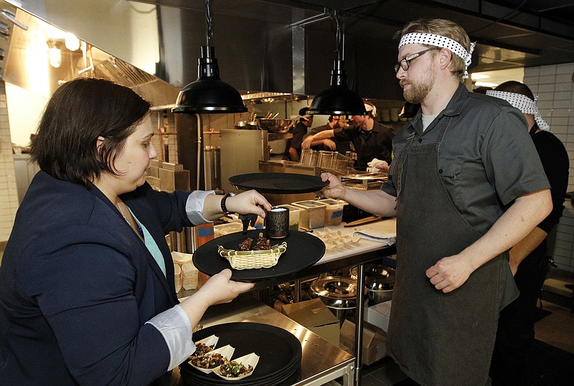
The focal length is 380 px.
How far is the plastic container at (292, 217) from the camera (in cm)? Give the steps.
Edges: (284, 204), (299, 229)
True size ≈ 20.6 cm
Size in the image = √((299 − 284)² + (229 − 204)²) = 29 px
Depth = focal length × true size ÷ size in the image = 380 × 20.6 ÷ 29 = 269.9 cm
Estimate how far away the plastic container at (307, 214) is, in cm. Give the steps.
Edges: (292, 205), (326, 205)
True size ≈ 24.7 cm
Size in the image = 326 − 292 = 34 px
Depth = focal length × true size ÷ size in the image = 380 × 24.7 ÷ 34 = 276.1 cm
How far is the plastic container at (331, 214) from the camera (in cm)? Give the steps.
Edges: (316, 201), (342, 201)
True size ≈ 19.7 cm
Size in the image = 342 − 316 = 26 px
Depth = focal length × true size ÷ size in the image = 380 × 19.7 ÷ 26 = 287.9 cm
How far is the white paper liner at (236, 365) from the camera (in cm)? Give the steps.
Edges: (214, 373), (259, 356)
True size ≈ 18.1 cm
Size in the image = √((259 − 214)² + (373 − 356)²) = 48 px
Depth = focal length × true size ÷ size in the image = 380 × 18.1 ÷ 48 = 143.3 cm
